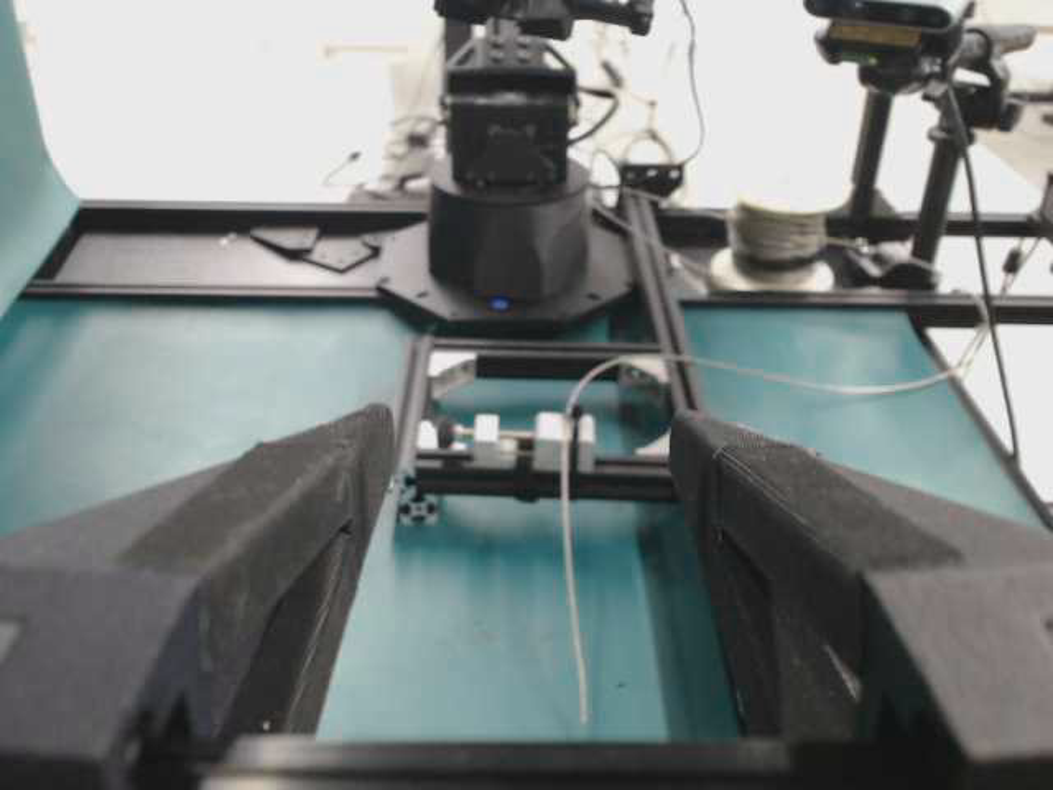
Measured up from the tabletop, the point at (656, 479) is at 30 millimeters.
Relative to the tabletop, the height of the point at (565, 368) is 26 millimeters.
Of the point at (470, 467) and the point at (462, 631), the point at (462, 631) is lower.
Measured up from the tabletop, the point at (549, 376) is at 20 millimeters.
